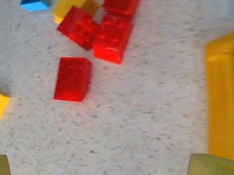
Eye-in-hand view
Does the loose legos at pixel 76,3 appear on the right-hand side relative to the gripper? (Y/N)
N
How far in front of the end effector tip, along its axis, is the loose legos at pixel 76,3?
231 millimetres
